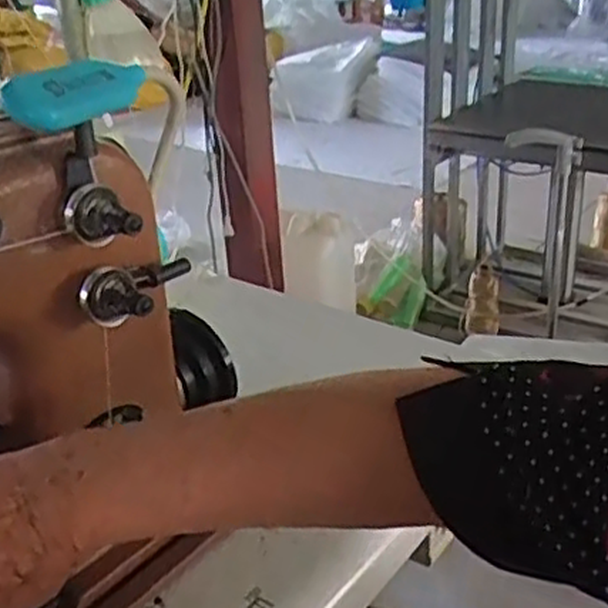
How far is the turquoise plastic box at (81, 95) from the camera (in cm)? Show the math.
Edge pixels: (4, 111), (146, 76)
True size ≈ 6.2 cm
Apparent size = √((146 − 4)² + (111 − 76)²) = 146 px
Focal length ≈ 800 px
Distance = focal length × true size ÷ apparent size = 800 × 6.2 ÷ 146 = 34.0 cm
